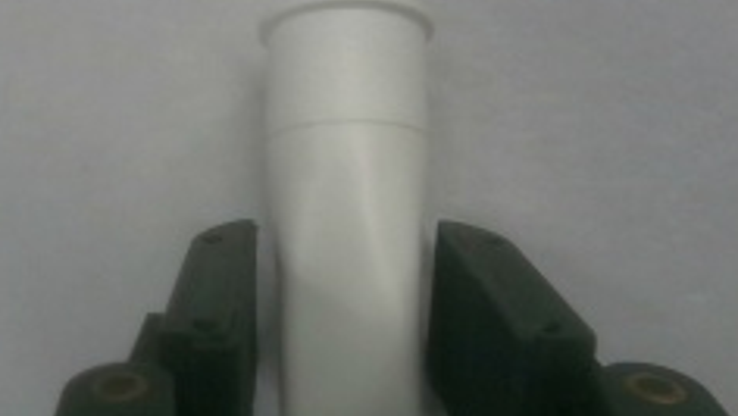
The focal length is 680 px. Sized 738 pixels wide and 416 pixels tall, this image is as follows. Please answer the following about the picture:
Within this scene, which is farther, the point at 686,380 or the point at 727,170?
the point at 727,170

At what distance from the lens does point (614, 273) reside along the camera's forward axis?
0.117 metres

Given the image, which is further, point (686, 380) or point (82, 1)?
point (82, 1)

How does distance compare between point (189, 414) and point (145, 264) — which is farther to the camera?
point (145, 264)

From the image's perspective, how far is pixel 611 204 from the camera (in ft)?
0.388

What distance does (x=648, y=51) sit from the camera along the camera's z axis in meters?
0.123

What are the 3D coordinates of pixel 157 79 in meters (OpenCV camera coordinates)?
(-0.038, -0.023, 0.118)

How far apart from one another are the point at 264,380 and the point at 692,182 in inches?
3.06

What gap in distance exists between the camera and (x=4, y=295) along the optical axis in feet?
0.362

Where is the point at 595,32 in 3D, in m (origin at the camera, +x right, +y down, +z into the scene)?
(0.038, -0.030, 0.123)

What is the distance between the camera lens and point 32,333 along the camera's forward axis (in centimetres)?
11.0

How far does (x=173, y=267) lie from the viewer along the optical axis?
113mm

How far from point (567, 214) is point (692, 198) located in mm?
21

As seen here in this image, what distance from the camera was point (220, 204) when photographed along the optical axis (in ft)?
0.377

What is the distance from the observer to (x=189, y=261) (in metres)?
0.083

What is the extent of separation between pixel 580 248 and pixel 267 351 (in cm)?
5.5

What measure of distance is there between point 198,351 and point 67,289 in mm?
58
